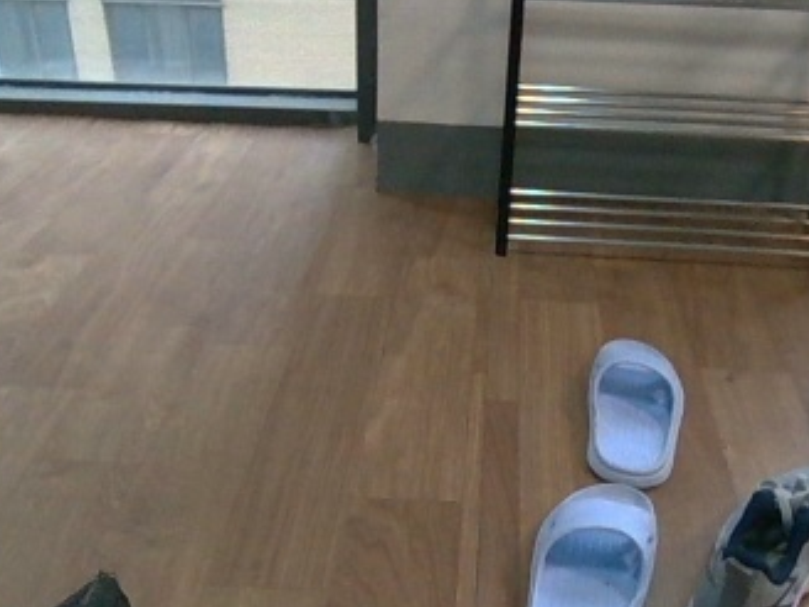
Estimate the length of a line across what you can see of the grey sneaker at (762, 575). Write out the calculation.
True span ≈ 7.3 cm
Edges: (715, 548), (800, 597)
Span in the image = √((800 - 715)² + (597 - 548)²) = 98 px
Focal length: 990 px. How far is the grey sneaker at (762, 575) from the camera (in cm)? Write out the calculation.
Distance from the camera = focal length × true span / span in the image = 990 × 7.3 / 98 = 73.7 cm
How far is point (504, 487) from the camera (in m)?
0.950
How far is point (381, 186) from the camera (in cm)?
162.0
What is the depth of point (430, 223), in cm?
150.3
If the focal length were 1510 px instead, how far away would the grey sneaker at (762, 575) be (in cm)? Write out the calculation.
Distance from the camera = focal length × true span / span in the image = 1510 × 7.3 / 98 = 112.5 cm
